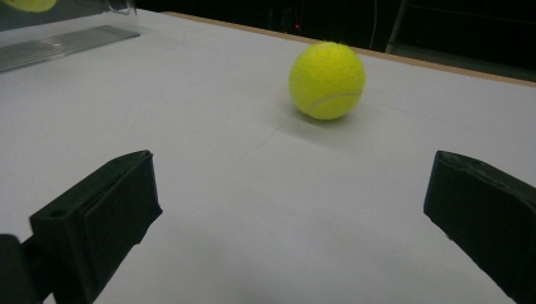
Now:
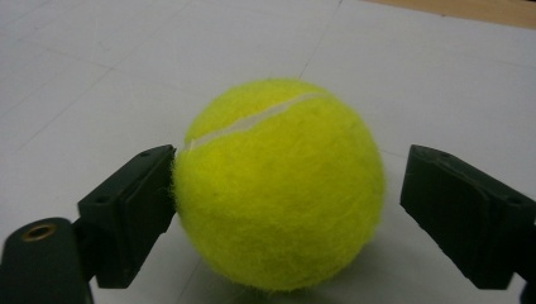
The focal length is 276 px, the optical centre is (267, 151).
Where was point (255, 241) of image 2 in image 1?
[323, 73]
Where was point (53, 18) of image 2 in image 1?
[198, 46]
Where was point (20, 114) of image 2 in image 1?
[193, 75]
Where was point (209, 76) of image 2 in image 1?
[284, 72]
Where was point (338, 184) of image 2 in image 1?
[349, 62]
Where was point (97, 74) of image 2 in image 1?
[227, 66]
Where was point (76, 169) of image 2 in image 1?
[224, 92]
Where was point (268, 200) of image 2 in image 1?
[328, 61]
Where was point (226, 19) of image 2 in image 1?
[292, 55]
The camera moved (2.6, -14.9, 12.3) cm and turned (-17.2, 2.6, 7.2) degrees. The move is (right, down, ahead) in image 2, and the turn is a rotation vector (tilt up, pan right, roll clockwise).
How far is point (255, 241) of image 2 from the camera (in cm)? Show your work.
Same point in image 1: (323, 73)
Lens distortion: small
Without the rotation = (323, 73) rotated by (17.2, -2.6, -7.2) degrees = (300, -34)
Parallax in y = -34 − 241 = -275 px
Pixels from centre = -34 − 151 = -185 px
Depth = (focal length × move down − pixels from centre × move ahead) / parallax = (276 × (-14.9) − (-185) × 12.3) / (-275) = (-4112.4 − (-2275.5)) / (-275) = -1836.9 / (-275) = 6.7 cm
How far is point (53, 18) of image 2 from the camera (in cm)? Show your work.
Same point in image 1: (198, 46)
Lens distortion: small
Without the rotation = (198, 46) rotated by (17.2, -2.6, -7.2) degrees = (149, -54)
Parallax in x = 149 − 53 = 96 px
Pixels from centre = 149 − 267 = -118 px
Depth = (focal length × move right − pixels from centre × move ahead) / parallax = (276 × 2.6 − (-118) × 12.3) / 96 = (717.6 − (-1451.4)) / 96 = 2169 / 96 = 22.6 cm
